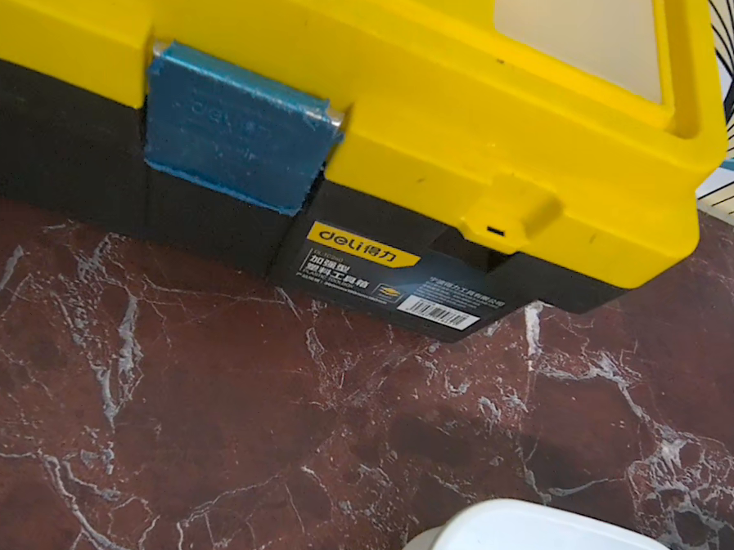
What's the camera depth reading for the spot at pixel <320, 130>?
Around 18.6 centimeters
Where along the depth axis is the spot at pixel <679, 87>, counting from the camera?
Around 22.7 centimeters
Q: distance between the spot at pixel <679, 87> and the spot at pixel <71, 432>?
Around 29.2 centimeters
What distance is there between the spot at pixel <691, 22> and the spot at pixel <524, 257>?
Around 10.5 centimeters
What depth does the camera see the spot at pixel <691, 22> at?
Around 24.1 centimeters
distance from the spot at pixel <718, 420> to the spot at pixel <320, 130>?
Around 38.1 centimeters
